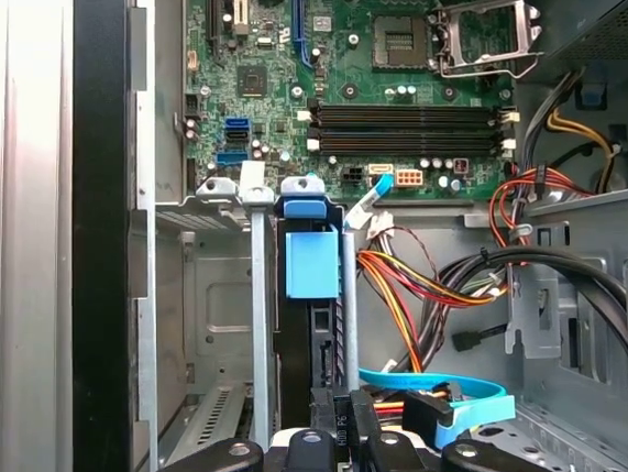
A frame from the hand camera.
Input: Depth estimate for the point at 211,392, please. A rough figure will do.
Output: I'd say 30 centimetres.
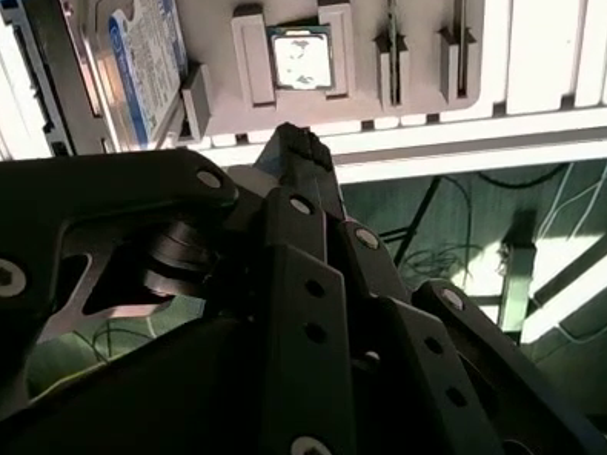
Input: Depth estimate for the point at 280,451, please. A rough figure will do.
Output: I'd say 7 centimetres.
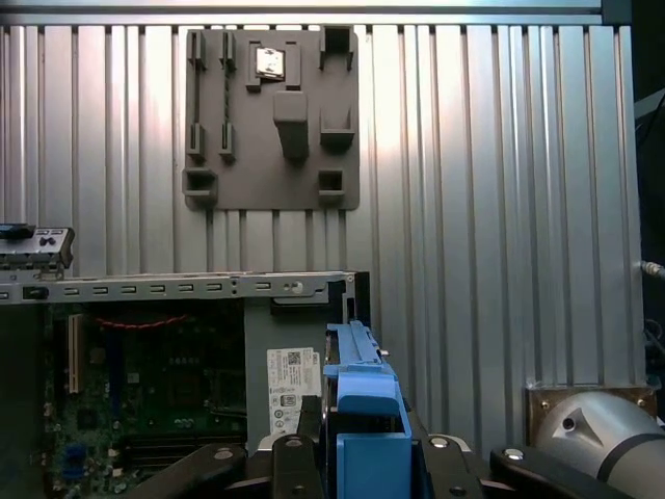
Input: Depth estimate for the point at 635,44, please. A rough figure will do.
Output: I'd say 140 centimetres.
